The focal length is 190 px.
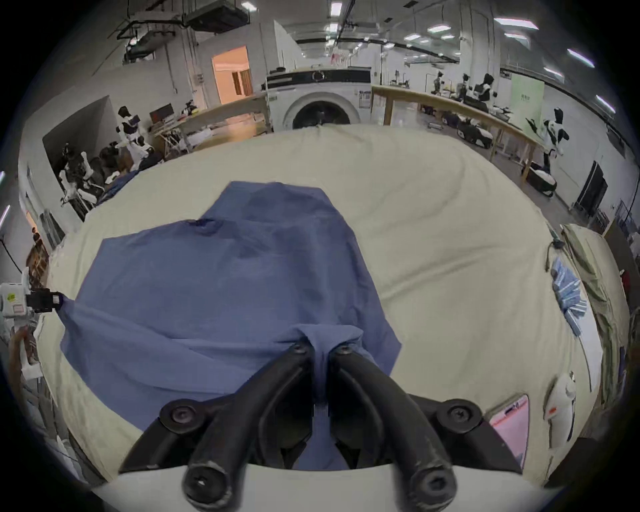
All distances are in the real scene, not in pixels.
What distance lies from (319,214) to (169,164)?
0.869 metres

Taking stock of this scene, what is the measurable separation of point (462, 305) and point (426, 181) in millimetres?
269

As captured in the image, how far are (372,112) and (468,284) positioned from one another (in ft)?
3.739

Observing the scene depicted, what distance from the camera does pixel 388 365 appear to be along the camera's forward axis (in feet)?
0.475

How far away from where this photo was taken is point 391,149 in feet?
1.433

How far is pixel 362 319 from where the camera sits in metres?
0.169

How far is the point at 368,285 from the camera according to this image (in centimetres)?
19.0

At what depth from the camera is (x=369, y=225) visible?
0.256 metres

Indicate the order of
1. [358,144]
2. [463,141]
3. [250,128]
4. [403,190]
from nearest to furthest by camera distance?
[403,190], [358,144], [250,128], [463,141]

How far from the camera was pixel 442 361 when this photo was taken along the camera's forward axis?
140mm

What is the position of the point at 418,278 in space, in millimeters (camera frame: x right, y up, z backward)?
(114, -26, -199)

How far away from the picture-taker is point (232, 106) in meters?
0.894

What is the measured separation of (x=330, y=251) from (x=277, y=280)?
78 millimetres

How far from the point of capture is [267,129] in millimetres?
1218

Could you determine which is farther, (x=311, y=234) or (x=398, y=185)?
(x=398, y=185)

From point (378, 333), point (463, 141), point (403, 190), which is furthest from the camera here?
point (463, 141)

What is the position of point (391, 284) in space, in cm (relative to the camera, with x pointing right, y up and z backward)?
(7.9, -3.1, -19.8)

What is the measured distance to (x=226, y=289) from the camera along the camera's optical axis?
22.7 centimetres

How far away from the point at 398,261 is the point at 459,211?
7.20 inches

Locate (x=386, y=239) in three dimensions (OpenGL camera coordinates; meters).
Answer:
(0.088, 0.022, -0.239)

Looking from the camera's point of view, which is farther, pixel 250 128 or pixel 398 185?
pixel 250 128

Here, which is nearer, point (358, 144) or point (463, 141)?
point (358, 144)

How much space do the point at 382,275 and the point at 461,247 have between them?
5.40 inches
